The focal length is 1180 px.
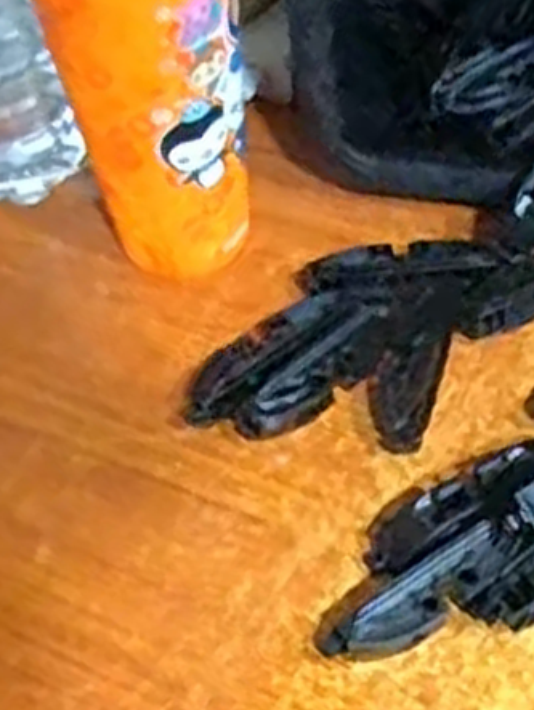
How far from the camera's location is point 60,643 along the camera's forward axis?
0.400 metres

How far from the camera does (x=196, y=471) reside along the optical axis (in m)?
0.439

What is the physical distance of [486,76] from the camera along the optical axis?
46.7 cm

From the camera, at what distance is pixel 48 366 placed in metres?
0.481

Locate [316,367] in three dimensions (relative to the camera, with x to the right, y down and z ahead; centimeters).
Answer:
(1.9, 0.5, 44.9)

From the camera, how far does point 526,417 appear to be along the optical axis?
44.0 cm

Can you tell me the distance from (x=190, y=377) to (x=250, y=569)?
93mm

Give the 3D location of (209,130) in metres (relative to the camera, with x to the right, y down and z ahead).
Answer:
(-0.022, -0.085, 0.450)

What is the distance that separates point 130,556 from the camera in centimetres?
41.8

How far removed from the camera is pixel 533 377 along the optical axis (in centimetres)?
45.3

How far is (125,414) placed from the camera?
0.461m

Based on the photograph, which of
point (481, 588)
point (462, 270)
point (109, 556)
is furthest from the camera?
point (462, 270)

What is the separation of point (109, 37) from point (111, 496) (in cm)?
16.4

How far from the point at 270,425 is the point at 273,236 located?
107 millimetres

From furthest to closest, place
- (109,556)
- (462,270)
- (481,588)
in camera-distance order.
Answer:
(462,270) > (109,556) > (481,588)

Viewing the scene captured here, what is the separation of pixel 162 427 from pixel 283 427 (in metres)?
0.047

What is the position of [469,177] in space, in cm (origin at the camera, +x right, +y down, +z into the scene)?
(8.8, -7.7, 51.3)

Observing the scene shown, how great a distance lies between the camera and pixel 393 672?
377 millimetres

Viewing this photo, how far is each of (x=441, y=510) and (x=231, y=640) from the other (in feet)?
0.274

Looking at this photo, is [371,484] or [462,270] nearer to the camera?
[371,484]

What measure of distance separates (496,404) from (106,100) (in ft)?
0.601

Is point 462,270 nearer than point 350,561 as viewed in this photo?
No
